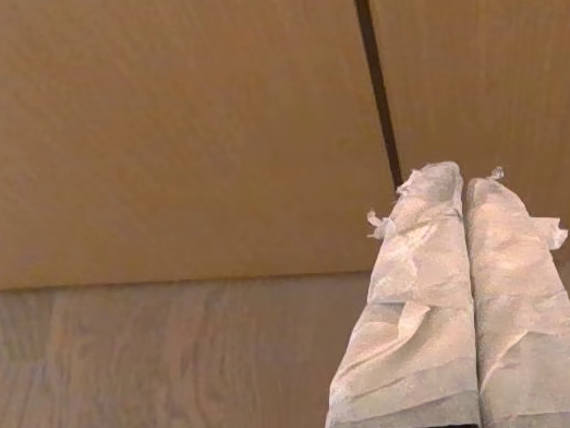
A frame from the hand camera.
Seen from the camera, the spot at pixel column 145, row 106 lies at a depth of 47 cm.
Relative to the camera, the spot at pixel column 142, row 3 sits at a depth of 39 cm.
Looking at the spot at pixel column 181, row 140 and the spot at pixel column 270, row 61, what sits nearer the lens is the spot at pixel column 270, row 61.
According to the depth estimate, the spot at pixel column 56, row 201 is 61 cm from the camera.
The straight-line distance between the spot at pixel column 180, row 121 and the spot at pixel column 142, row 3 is 11 cm.
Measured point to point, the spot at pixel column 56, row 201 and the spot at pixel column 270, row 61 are 27 cm apart.
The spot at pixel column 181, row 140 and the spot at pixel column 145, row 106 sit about 4 cm from each other.
